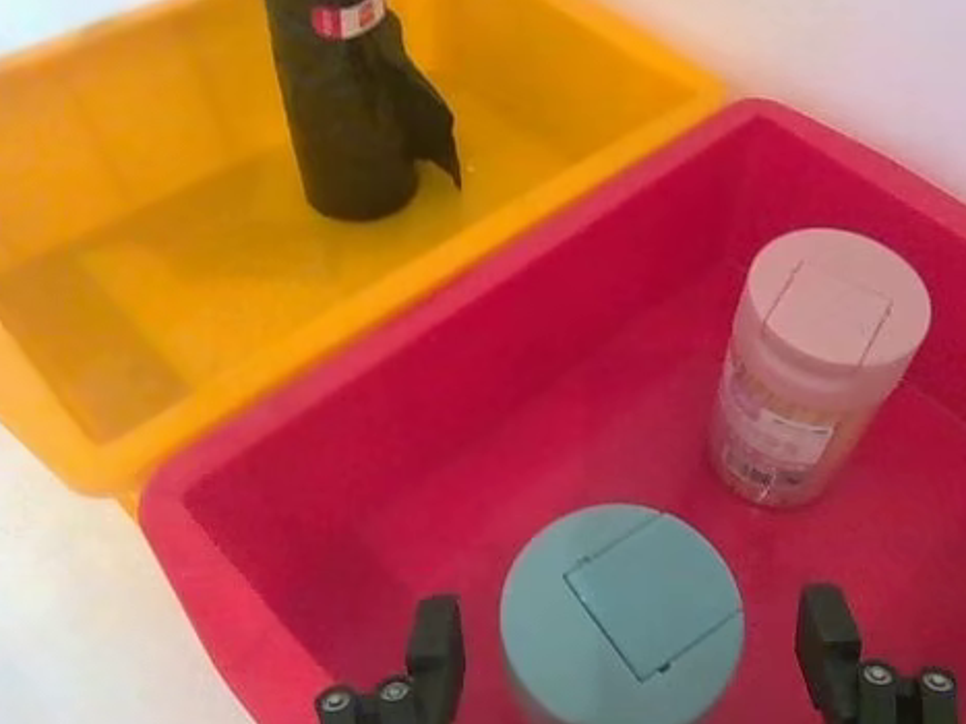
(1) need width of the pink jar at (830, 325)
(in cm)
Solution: 4.4 centimeters.
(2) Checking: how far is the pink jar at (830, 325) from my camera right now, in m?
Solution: 0.210 meters.
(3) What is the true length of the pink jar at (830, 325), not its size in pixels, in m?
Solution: 0.088 meters.
